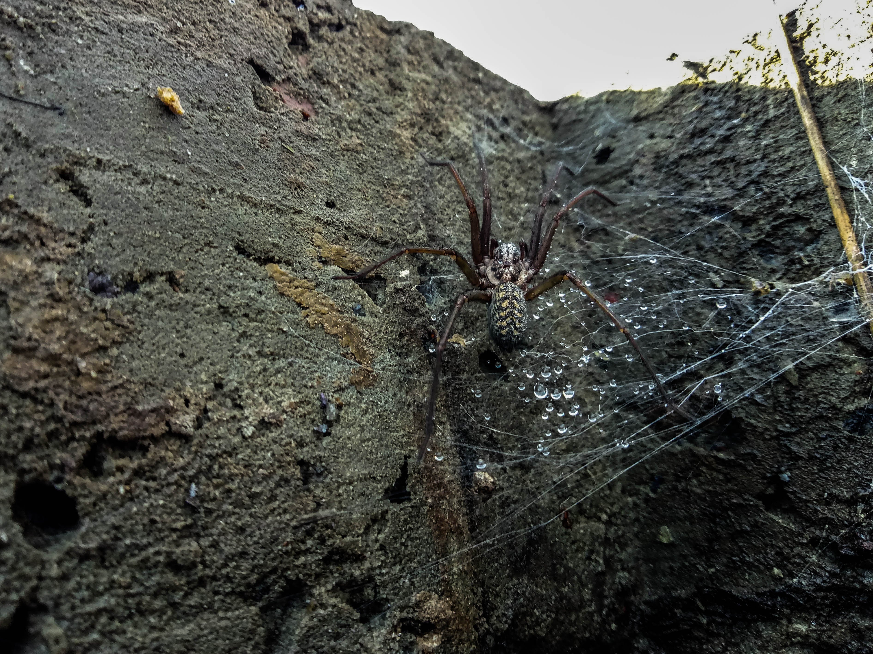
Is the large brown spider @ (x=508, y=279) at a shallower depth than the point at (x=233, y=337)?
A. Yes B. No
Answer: B
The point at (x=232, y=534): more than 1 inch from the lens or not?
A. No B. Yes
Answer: B
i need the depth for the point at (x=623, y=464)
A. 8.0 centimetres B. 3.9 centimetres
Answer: A
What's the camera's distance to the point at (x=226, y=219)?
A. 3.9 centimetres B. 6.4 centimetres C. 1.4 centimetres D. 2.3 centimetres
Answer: B
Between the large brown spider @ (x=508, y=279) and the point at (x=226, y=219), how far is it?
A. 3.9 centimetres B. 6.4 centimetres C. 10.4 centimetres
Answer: A
